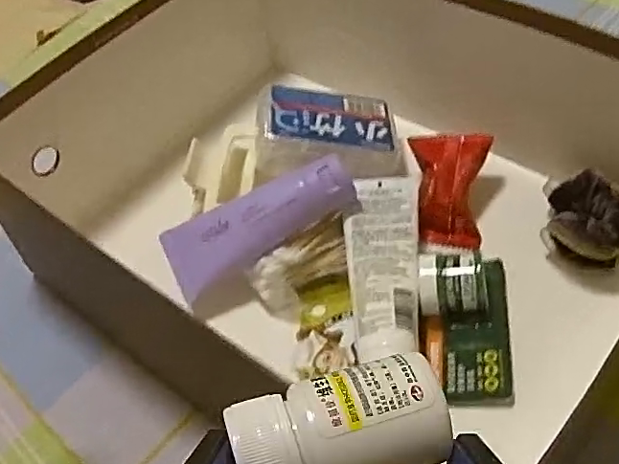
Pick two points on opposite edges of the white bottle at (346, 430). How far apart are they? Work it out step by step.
True size ≈ 3.9 cm
Endpoints: (237, 463), (444, 401)
Size in pixels = √((444 − 237)² + (463 − 401)²) = 216 px
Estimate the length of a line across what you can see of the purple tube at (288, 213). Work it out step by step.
True size ≈ 10.8 cm
Endpoints: (173, 271), (352, 181)
Size in pixels = √((352 − 173)² + (271 − 181)²) = 200 px
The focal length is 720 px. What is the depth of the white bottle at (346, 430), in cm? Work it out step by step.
Depth = focal length × true size ÷ size in pixels = 720 × 3.9 ÷ 216 = 13.0 cm
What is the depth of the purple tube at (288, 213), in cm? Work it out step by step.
Depth = focal length × true size ÷ size in pixels = 720 × 10.8 ÷ 200 = 38.9 cm
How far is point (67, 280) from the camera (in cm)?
36.3
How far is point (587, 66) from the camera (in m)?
0.343
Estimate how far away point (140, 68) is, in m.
0.419
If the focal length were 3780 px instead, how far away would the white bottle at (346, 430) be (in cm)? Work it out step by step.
Depth = focal length × true size ÷ size in pixels = 3780 × 3.9 ÷ 216 = 68.2 cm
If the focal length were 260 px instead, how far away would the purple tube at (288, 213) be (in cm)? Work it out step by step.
Depth = focal length × true size ÷ size in pixels = 260 × 10.8 ÷ 200 = 14.0 cm
